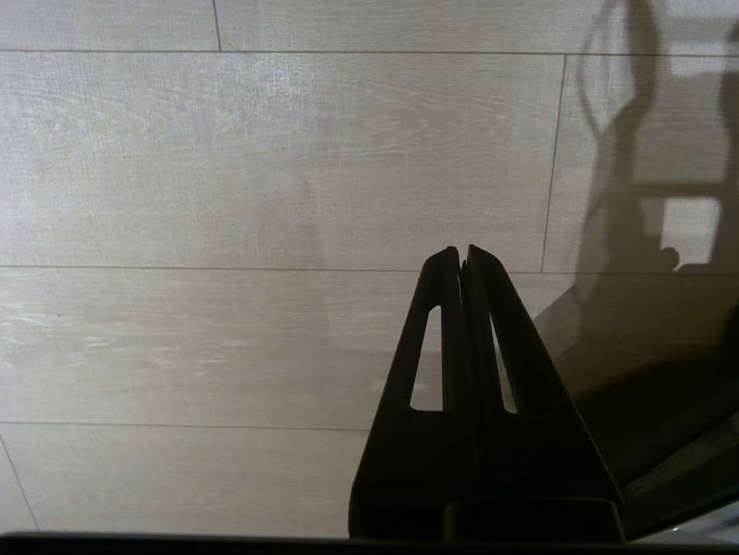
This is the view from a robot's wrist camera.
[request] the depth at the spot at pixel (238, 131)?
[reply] Approximately 45.1 centimetres
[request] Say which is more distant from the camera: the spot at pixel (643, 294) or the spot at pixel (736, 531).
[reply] The spot at pixel (643, 294)
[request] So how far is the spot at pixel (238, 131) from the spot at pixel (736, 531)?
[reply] Approximately 46.3 centimetres
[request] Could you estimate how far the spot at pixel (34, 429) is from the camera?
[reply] Approximately 62.5 centimetres
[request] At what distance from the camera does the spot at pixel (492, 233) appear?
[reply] Approximately 46.2 centimetres
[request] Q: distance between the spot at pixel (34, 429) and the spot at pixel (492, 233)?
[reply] Approximately 57.5 centimetres
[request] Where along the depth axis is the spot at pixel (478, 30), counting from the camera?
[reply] Approximately 39.7 centimetres
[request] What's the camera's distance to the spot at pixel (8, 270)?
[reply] Approximately 53.7 centimetres
